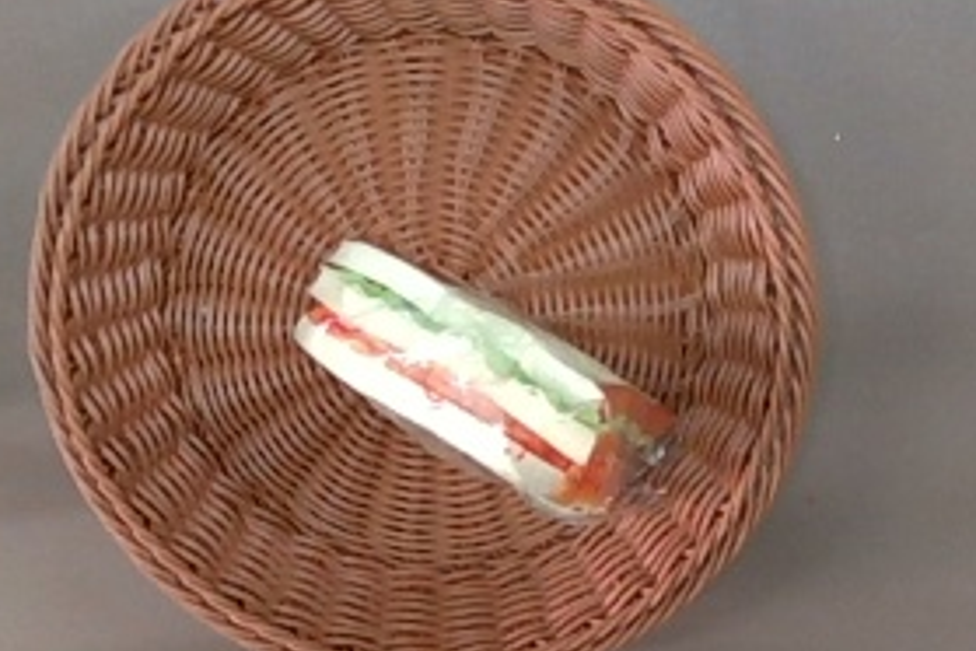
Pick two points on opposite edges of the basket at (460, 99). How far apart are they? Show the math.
Real size ≈ 29.2 cm
Edges: (33, 309), (813, 309)
Size in pixels = 813 - 33 = 780 px
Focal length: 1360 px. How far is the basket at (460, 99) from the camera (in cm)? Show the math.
Distance = focal length * real size / size in pixels = 1360 * 29.2 / 780 = 50.9 cm
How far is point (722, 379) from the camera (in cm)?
54.5
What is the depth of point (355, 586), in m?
0.565
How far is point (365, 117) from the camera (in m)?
0.537
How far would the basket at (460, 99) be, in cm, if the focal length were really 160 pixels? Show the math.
Distance = focal length * real size / size in pixels = 160 * 29.2 / 780 = 6.0 cm
